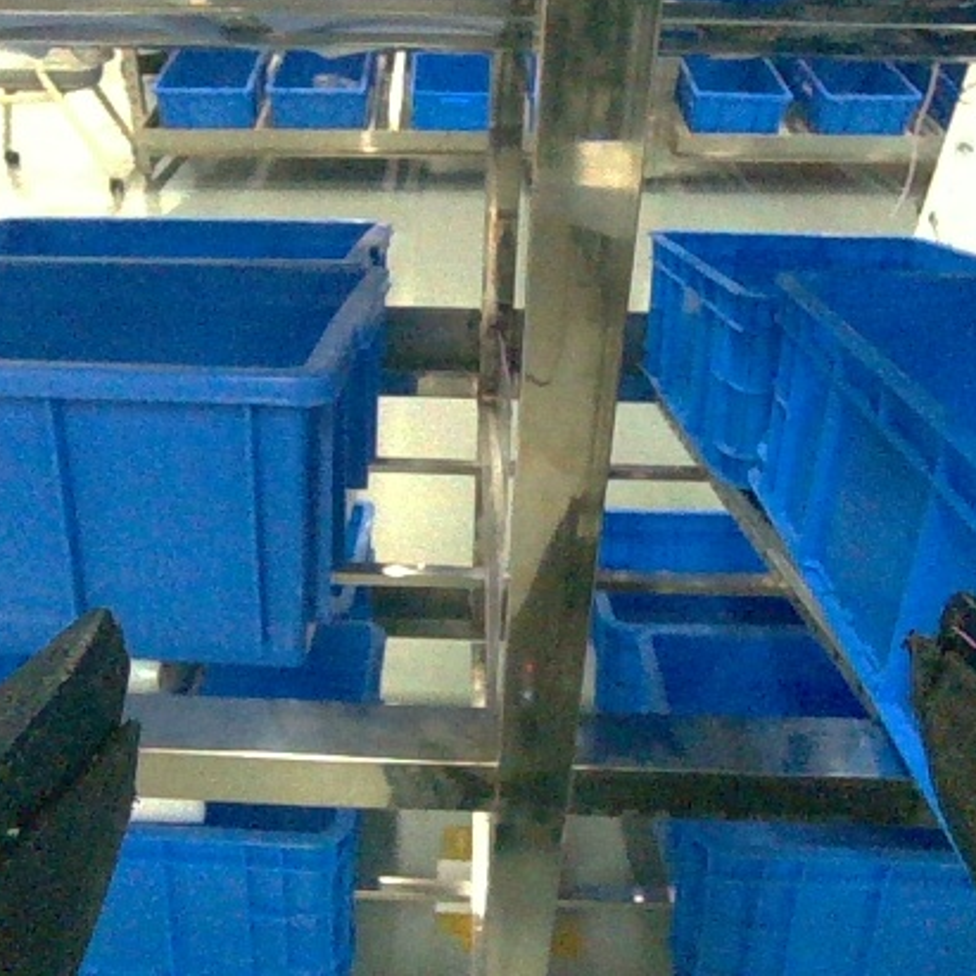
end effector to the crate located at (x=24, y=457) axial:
34 centimetres
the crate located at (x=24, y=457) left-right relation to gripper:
Left
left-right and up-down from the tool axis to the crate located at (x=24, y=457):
Left by 22 centimetres, then down by 19 centimetres
